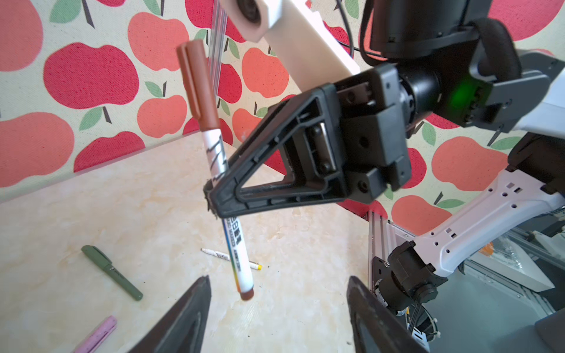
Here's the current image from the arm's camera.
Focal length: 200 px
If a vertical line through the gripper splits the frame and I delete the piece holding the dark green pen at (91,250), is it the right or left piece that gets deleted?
left
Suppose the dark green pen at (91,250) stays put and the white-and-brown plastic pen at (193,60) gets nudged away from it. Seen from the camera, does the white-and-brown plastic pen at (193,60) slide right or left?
right
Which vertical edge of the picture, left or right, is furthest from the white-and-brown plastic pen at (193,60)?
right
